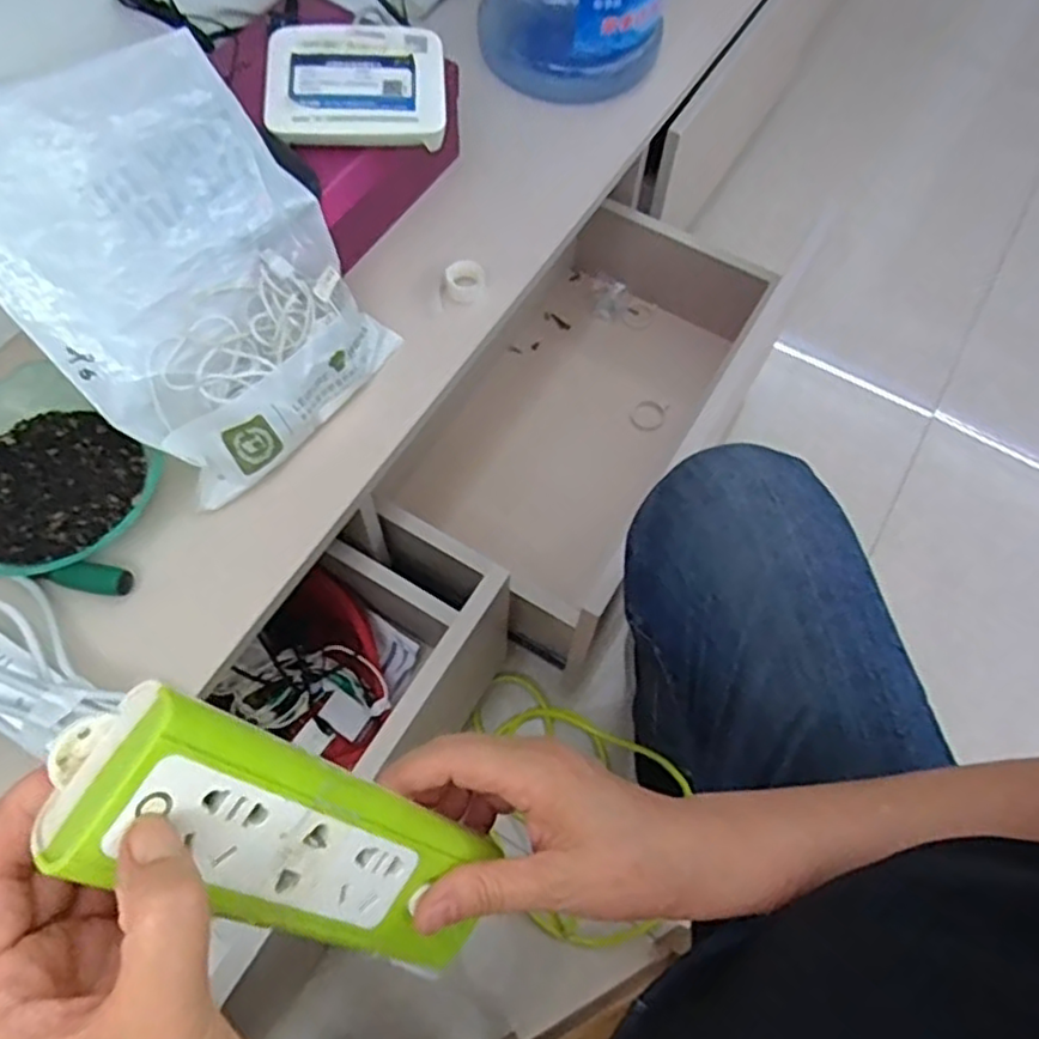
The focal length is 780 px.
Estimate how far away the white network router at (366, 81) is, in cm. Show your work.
Edges: (265, 88), (446, 88)
Real span ≈ 15.3 cm
Span in the image = 446 - 265 = 181 px
Depth = focal length × real span / span in the image = 780 × 15.3 / 181 = 65.9 cm
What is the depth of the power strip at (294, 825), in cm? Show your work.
Edges: (53, 746), (502, 857)
Real span ≈ 15.7 cm
Span in the image = √((502 - 53)² + (857 - 746)²) = 463 px
Depth = focal length × real span / span in the image = 780 × 15.7 / 463 = 26.4 cm
